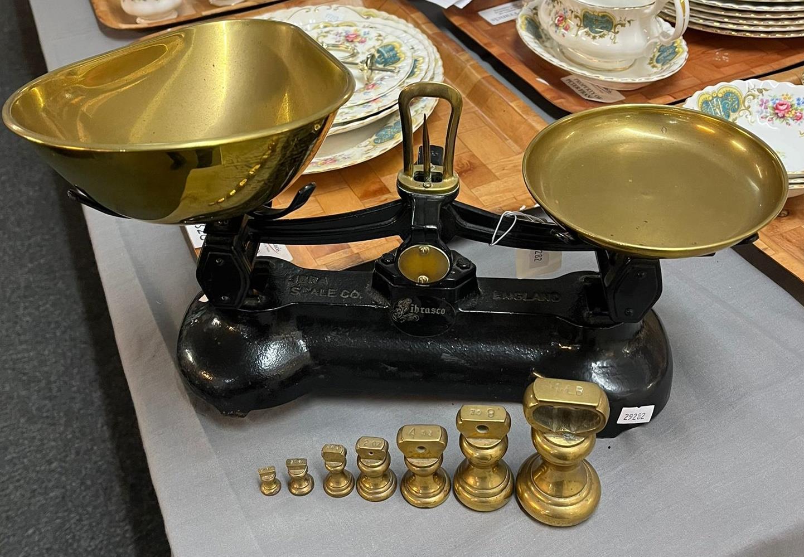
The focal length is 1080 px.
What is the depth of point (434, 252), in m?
0.696
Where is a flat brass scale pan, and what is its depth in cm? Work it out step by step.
Pixel: (655, 179)
Opposite edges: (523, 165), (785, 194)
Span in the image = sqrt((785 - 523)^2 + (194 - 165)^2) = 264 px
Actual span ≈ 16.6 cm
Depth = focal length * actual span / span in the image = 1080 * 16.6 / 264 = 67.9 cm
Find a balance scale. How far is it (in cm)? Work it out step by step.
Pixel: (425, 278)
Opposite edges: (9, 126), (751, 238)
Span in the image = sqrt((751 - 9)^2 + (238 - 126)^2) = 750 px
Actual span ≈ 49.3 cm
Depth = focal length * actual span / span in the image = 1080 * 49.3 / 750 = 71.0 cm
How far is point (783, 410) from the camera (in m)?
0.753
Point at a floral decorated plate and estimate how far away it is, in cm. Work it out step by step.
Pixel: (371, 135)
Opposite edges: (305, 174), (442, 78)
Span in the image = sqrt((442 - 305)^2 + (174 - 78)^2) = 167 px
Actual span ≈ 14.1 cm
Depth = focal length * actual span / span in the image = 1080 * 14.1 / 167 = 91.2 cm
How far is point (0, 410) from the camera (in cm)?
117.8
